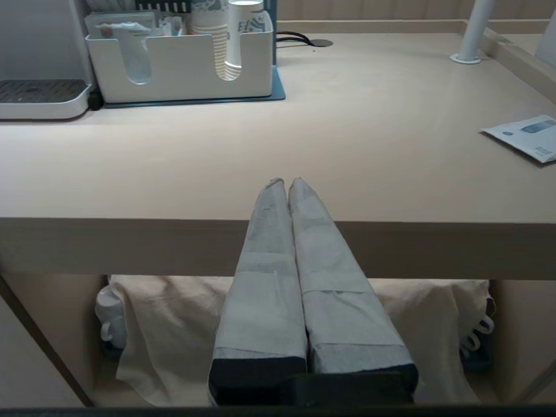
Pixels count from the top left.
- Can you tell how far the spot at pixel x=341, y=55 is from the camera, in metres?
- About 0.793 metres
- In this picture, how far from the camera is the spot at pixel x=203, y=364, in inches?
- About 29.2 inches
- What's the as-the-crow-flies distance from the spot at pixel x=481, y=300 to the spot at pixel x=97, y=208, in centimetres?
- About 66.9 centimetres
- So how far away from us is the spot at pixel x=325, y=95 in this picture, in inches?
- About 25.1 inches
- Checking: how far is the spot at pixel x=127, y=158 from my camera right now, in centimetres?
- About 47.9 centimetres
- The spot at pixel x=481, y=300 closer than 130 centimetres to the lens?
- Yes
